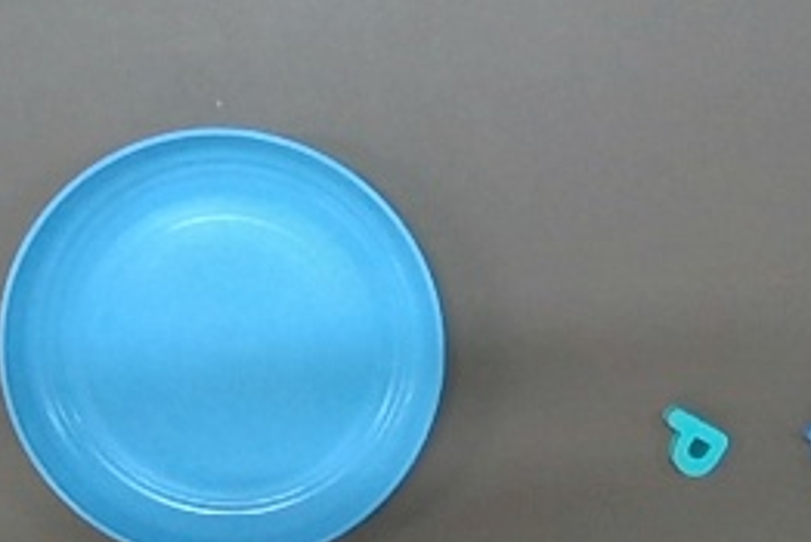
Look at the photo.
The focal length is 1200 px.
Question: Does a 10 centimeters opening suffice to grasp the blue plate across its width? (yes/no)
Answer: no

